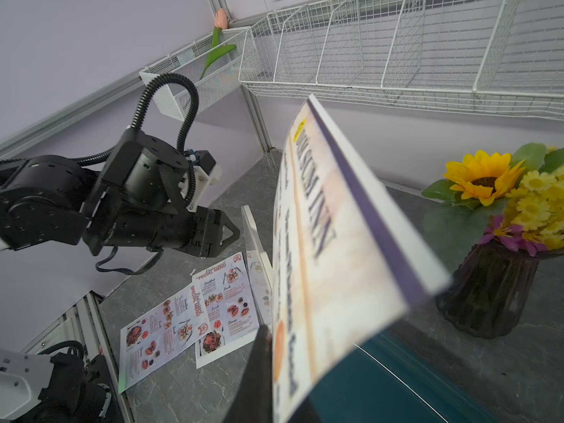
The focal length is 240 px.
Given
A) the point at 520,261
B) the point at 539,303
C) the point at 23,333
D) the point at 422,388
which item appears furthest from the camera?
the point at 23,333

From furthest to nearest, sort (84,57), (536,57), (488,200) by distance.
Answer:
(84,57)
(536,57)
(488,200)

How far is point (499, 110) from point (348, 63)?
314 millimetres

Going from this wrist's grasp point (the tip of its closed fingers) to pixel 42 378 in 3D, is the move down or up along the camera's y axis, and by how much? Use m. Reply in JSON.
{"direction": "down", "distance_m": 0.185}

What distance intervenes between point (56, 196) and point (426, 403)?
0.479 metres

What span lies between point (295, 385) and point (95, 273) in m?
0.791

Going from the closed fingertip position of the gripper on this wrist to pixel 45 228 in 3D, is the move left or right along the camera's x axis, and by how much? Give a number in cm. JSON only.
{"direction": "left", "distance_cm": 20.1}

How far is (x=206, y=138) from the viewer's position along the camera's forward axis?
74.7 centimetres

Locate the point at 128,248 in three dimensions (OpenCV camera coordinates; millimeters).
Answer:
(-175, 39, 261)

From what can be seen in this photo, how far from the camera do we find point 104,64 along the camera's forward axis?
1.665 ft

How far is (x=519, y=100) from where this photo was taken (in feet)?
0.872

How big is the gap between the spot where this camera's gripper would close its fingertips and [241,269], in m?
0.493

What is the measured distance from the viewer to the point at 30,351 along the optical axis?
566 millimetres

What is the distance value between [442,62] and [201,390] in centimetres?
68.6

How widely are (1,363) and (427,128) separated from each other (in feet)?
2.606

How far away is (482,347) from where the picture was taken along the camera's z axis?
1.239ft

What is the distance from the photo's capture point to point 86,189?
0.215 metres

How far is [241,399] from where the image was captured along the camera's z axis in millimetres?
63

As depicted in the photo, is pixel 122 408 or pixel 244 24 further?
pixel 244 24

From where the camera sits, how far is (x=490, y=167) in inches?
11.09

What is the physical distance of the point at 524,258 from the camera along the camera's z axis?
260 millimetres

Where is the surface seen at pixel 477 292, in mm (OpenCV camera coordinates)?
(259, 101, 335)

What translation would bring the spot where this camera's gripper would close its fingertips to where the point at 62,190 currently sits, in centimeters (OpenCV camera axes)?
(-18.6, -6.5, 9.9)

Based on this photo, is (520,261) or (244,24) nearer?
(520,261)

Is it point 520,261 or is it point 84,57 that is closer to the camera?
point 520,261

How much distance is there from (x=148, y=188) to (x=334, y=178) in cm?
20.8

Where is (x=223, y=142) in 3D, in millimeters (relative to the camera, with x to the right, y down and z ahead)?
(-201, -221, 795)
